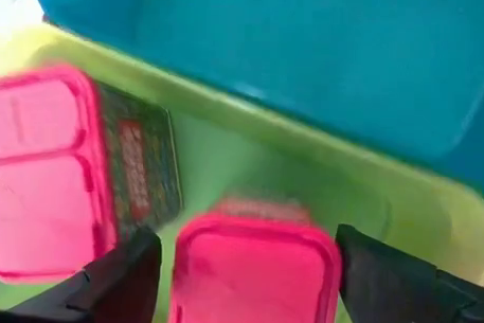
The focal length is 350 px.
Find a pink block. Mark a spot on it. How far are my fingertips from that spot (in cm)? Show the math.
Where the fingertips would meet: pixel (245, 245), depth: about 11.0 cm
Pink block: pixel (254, 292), depth: about 8.9 cm
Ahead = object depth - fingertip depth = 8.9 - 11.0 = -2.1 cm
Right of the fingertips: about 0.1 cm
Down from the fingertips: about 0.9 cm
Straight-line distance = sqrt(ahead^2 + right^2 + down^2) = sqrt((-2.1)^2 + 0.1^2 + 0.9^2) = 2.3 cm
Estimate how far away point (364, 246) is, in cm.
8.7
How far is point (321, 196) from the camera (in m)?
0.17
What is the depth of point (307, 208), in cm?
17.4
